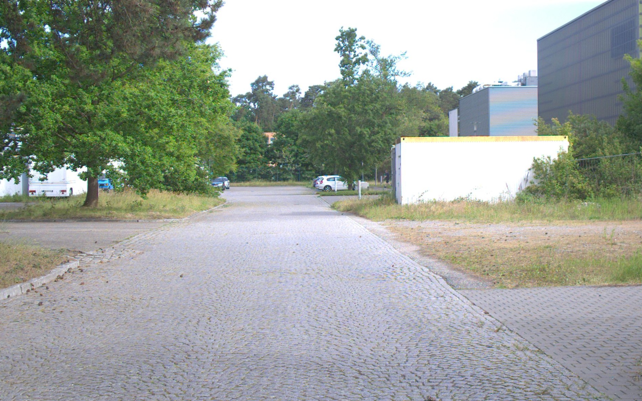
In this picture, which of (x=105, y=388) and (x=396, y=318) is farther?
(x=396, y=318)

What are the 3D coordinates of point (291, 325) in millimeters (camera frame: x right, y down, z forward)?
(-296, 1255, 11885)

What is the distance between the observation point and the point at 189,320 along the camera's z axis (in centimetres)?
1219

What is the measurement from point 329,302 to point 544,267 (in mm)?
5620

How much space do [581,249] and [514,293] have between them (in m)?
7.80

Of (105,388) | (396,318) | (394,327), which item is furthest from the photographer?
(396,318)

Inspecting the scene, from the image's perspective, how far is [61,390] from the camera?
8380 millimetres

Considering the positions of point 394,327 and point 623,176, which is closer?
point 394,327

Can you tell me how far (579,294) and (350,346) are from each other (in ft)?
16.8

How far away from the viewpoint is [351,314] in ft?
42.0

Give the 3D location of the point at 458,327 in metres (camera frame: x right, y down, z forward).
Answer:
(1.37, 1.26, 11.68)

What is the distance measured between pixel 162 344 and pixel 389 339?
207 centimetres

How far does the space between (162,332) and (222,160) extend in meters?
62.8

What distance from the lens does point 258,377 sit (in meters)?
8.86

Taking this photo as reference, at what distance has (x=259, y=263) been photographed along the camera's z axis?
20.2 metres

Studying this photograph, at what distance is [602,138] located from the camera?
43.7 metres

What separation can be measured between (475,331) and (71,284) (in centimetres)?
771

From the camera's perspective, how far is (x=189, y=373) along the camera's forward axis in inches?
355

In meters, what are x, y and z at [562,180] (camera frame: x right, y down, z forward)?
(8.62, -0.71, 41.82)

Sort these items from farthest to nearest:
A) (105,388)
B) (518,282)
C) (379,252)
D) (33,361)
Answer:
(379,252) > (518,282) > (33,361) > (105,388)

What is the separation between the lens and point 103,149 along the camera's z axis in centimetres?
3961

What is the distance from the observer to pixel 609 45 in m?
63.9

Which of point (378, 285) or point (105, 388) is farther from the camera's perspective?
point (378, 285)
